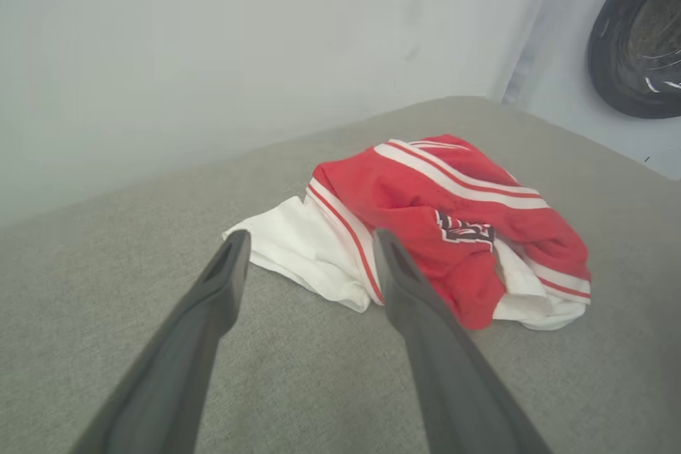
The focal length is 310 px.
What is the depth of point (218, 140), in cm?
56.2
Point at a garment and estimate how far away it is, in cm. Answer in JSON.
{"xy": [496, 248], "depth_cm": 22.1}
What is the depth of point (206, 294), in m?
0.077
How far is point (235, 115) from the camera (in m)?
0.552
